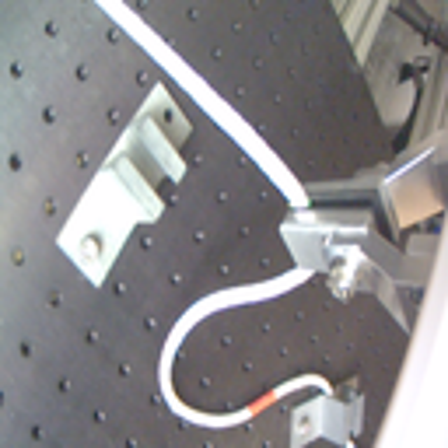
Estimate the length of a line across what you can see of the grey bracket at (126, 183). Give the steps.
Physical size ≈ 3.2 cm
Edge pixels: (103, 169), (162, 206)
Size in the image = √((162 − 103)² + (206 − 169)²) = 70 px
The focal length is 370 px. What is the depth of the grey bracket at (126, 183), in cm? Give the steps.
Depth = focal length × physical size ÷ size in the image = 370 × 3.2 ÷ 70 = 16.9 cm
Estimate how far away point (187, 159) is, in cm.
21.9
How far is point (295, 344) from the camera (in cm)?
27.7
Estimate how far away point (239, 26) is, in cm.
24.2
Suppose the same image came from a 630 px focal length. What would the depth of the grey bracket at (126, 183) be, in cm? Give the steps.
Depth = focal length × physical size ÷ size in the image = 630 × 3.2 ÷ 70 = 28.8 cm
